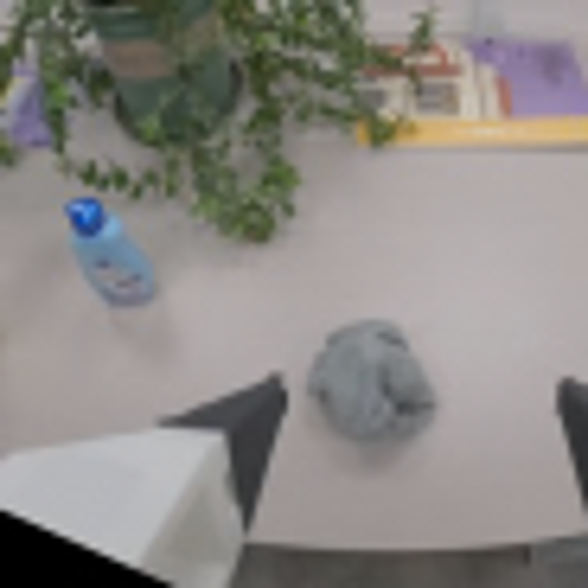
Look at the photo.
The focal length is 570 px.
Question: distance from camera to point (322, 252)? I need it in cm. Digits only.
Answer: 48

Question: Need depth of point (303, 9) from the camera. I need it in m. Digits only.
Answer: 0.45

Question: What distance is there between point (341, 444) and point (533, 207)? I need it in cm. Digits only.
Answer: 27

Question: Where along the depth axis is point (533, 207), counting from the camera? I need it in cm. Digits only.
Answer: 47

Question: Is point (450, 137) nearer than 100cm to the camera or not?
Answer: Yes

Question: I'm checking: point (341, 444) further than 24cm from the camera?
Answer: Yes

